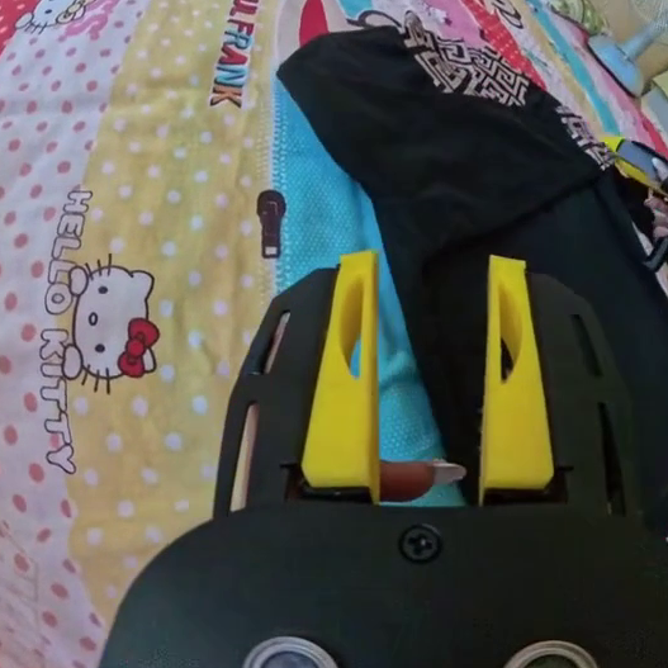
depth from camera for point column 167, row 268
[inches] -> Estimated at 7.3in.
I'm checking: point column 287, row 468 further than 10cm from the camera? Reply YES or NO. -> NO
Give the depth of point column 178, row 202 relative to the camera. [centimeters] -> 19.3cm.
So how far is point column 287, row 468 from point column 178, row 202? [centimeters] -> They're about 17.6cm apart.
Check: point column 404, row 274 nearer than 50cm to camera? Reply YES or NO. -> YES
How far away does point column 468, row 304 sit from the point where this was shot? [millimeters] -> I'd say 243mm.
